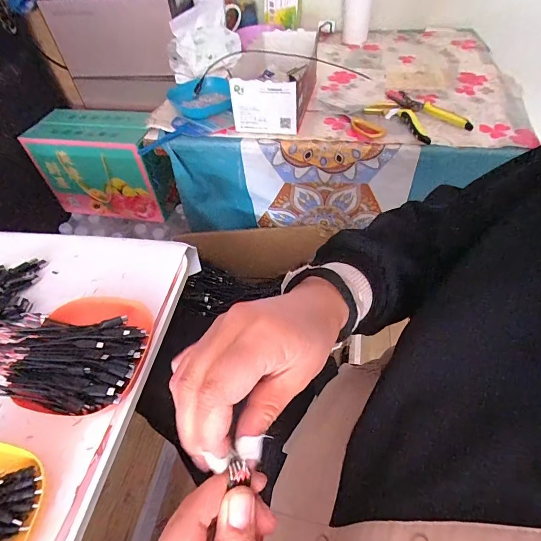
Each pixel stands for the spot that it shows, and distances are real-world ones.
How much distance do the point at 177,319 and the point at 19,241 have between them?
284mm

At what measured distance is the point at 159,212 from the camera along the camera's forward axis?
980mm

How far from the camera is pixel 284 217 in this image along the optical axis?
0.789 m

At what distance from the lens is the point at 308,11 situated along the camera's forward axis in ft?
3.263

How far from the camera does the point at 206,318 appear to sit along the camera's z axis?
701 mm

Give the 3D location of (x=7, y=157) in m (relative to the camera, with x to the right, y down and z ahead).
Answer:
(-0.662, -0.284, 0.895)

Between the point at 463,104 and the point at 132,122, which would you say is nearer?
the point at 463,104

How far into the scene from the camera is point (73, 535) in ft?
1.011

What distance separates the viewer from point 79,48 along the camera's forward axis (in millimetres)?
793

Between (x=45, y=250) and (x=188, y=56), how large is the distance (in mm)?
521

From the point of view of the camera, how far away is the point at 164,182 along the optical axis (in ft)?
2.999

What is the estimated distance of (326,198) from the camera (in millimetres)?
735

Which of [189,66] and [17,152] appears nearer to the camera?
[189,66]

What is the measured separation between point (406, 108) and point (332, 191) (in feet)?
0.660

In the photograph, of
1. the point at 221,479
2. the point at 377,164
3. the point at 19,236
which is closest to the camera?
the point at 221,479

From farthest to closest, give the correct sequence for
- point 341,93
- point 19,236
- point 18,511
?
point 341,93, point 19,236, point 18,511

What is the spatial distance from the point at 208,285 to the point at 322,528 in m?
0.537

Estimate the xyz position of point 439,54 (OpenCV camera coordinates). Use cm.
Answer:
(40.2, -51.4, 84.6)

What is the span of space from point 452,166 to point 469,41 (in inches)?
20.19

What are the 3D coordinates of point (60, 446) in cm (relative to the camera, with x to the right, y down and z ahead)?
(-20.9, 17.4, 35.3)

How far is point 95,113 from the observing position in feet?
2.990

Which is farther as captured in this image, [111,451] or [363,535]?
[111,451]

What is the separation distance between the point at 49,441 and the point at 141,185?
67.9 cm
